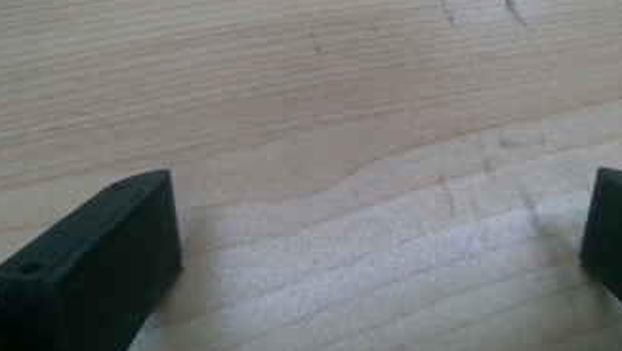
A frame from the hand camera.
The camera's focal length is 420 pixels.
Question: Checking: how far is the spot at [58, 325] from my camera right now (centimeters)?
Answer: 5.6 cm

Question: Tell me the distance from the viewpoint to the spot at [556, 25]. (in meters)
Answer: 0.122 m

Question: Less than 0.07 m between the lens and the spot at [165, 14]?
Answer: no

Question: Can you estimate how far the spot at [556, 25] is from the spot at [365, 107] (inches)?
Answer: 2.7 in

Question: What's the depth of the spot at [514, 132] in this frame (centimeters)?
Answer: 10.8 cm

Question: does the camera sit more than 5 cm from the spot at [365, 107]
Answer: yes

